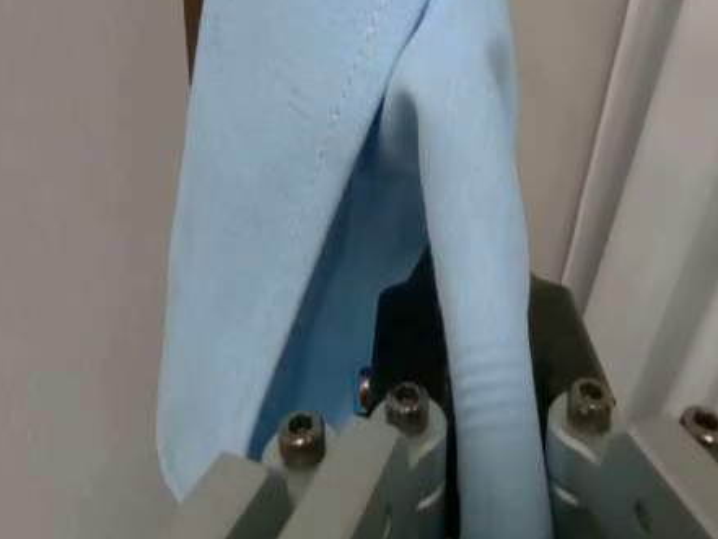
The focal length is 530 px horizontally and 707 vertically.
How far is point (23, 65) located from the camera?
29.0 centimetres

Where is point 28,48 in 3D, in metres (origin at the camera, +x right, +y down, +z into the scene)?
(-0.169, -0.085, 0.288)

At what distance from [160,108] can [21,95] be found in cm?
6.8

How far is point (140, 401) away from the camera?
38.7cm

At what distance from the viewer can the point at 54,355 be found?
0.351m

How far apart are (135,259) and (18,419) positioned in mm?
105

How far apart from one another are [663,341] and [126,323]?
490mm

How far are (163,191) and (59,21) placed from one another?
0.089 metres

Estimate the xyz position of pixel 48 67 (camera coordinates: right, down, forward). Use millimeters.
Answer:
(-163, -80, 295)

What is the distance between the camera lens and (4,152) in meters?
0.301

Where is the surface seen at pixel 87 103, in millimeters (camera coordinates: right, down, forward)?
(-150, -69, 309)

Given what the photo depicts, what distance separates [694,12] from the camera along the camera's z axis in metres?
0.448

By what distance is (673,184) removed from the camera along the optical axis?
486 mm

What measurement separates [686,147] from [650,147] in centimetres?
3.6

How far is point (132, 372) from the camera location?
0.379 meters

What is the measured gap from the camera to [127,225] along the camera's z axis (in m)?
0.344

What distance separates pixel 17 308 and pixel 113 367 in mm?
63

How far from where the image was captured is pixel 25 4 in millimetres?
280
